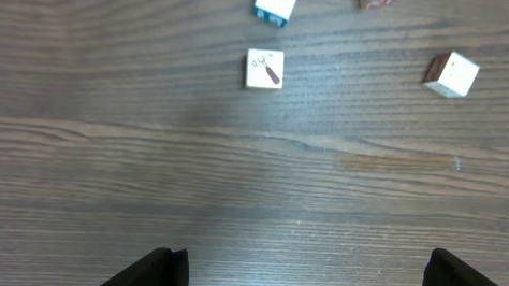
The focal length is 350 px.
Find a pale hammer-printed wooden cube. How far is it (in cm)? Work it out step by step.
Location: (454, 70)
Edges: (431, 65), (472, 85)
Size in pixels = √((472 - 431)² + (85 - 65)²) = 46 px
Physical size ≈ 4.1 cm
Distance from the camera = focal length × physical size / size in pixels = 350 × 4.1 / 46 = 31.2 cm
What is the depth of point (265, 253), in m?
0.33
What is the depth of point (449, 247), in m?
0.36
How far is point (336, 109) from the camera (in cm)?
33.1
